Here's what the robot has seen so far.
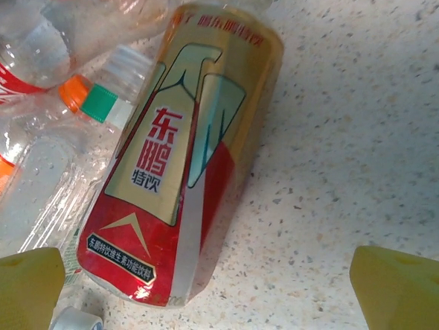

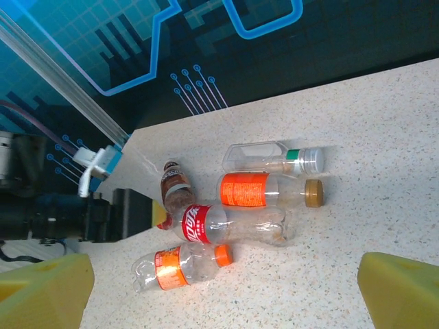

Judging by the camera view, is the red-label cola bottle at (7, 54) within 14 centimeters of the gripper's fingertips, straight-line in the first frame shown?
no
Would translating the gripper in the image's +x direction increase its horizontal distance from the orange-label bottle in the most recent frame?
no
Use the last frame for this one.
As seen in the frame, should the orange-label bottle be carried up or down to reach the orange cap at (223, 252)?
down
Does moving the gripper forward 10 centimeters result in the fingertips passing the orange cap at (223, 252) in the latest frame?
no
